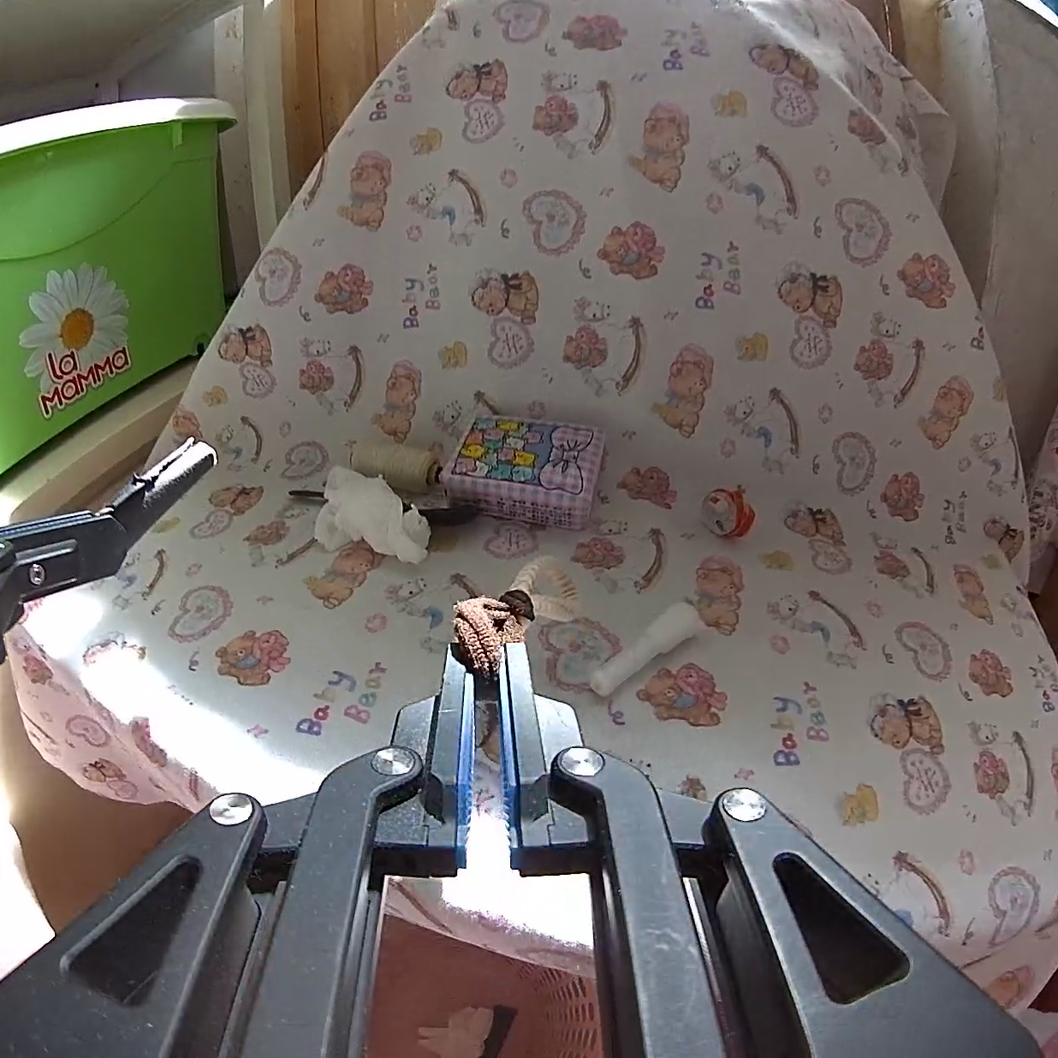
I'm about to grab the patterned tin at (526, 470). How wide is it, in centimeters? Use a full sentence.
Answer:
Measured across, the patterned tin at (526, 470) comes to 7.4 centimeters.
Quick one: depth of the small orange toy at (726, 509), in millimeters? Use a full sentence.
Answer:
Measured from the camera, the small orange toy at (726, 509) is 234 millimeters away.
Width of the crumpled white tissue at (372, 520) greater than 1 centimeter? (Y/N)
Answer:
Y
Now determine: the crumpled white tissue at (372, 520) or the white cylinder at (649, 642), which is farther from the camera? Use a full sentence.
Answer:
For the crumpled white tissue at (372, 520) versus the white cylinder at (649, 642), the deeper object is the crumpled white tissue.
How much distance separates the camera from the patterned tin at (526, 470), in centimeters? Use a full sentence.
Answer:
The distance between the lens and the patterned tin at (526, 470) is 25.0 centimeters.
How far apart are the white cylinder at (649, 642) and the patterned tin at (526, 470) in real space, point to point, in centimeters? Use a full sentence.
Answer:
Taking depth into account, the white cylinder at (649, 642) and the patterned tin at (526, 470) are 10.3 centimeters apart.
